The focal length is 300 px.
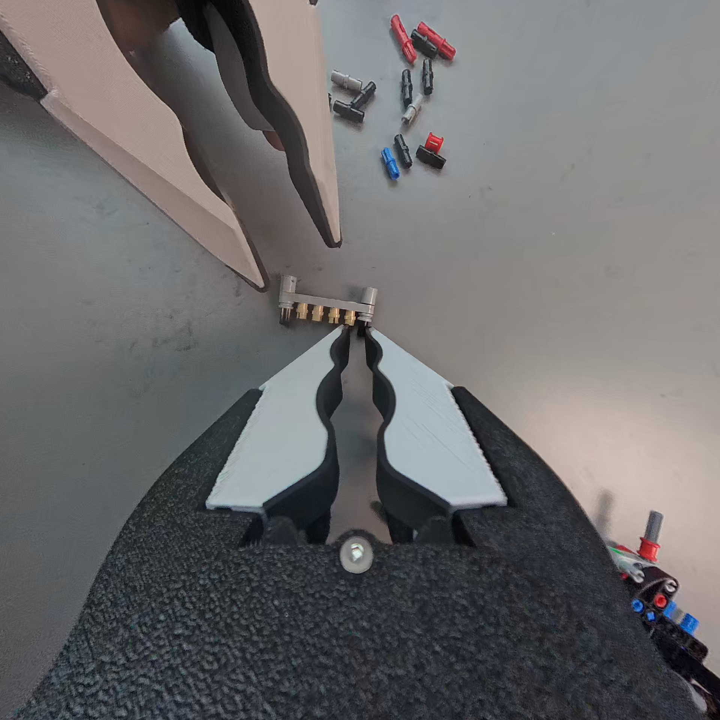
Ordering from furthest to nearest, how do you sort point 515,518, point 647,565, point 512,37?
point 512,37 > point 647,565 > point 515,518

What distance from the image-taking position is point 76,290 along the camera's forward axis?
0.149m

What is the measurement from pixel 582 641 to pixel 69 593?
0.688 feet

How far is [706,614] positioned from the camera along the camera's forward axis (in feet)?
0.526

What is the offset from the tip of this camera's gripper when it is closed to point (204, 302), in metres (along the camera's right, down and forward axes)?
(-0.079, -0.015, 0.000)

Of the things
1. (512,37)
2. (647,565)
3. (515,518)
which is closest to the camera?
(515,518)

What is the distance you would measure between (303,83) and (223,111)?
9.8cm

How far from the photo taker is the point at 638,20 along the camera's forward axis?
17.1 centimetres

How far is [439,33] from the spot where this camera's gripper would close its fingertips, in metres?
0.169

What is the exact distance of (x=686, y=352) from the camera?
16.6cm

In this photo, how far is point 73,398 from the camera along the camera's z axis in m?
0.147

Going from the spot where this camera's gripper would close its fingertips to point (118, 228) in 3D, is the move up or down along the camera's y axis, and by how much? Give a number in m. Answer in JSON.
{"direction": "up", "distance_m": 0.052}

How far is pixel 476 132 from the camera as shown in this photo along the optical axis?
16.4 cm

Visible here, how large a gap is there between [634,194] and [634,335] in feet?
0.257

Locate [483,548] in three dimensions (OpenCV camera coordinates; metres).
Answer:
(0.023, 0.035, 0.056)

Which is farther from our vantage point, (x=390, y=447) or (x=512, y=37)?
(x=512, y=37)

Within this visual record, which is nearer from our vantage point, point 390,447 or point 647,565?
point 390,447

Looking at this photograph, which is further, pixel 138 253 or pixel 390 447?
pixel 138 253

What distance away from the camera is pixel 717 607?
16.1 cm

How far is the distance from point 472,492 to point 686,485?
0.184 metres

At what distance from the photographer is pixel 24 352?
0.147 meters

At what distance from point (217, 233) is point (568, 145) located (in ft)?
0.628

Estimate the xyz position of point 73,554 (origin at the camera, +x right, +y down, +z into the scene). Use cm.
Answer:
(-13.7, 9.3, 14.5)

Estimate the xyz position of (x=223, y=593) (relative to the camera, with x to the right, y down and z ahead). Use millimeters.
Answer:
(-21, 36, 47)

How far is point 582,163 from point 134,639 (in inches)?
9.71

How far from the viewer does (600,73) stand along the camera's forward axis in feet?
0.553

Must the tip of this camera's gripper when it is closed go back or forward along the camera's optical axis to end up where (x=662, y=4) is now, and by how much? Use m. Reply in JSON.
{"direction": "forward", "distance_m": 0.019}
